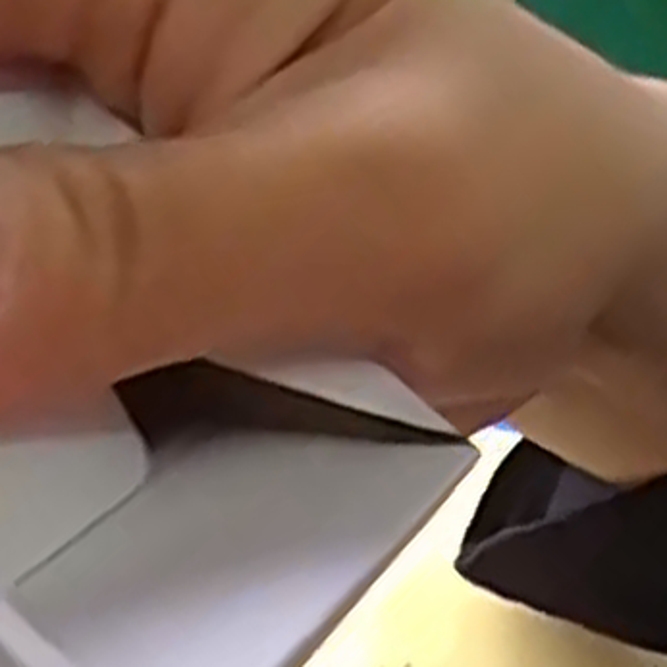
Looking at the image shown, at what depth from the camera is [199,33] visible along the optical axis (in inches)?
5.07

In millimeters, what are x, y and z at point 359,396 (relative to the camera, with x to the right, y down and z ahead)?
(2, 6, 133)

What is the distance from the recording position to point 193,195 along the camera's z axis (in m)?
0.116

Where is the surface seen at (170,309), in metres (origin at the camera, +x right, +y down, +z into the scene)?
(-0.013, -0.002, 0.116)

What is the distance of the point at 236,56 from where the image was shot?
130 millimetres

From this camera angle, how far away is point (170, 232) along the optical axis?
0.378ft

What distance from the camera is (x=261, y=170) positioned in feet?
0.388

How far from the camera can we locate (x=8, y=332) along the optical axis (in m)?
0.107

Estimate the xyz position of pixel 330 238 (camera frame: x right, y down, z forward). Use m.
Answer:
(0.000, -0.008, 0.120)

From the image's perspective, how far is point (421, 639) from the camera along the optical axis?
328 mm

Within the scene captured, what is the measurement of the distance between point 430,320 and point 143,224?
0.100 ft

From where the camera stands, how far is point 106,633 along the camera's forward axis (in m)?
0.099

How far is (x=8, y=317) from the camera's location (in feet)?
0.352
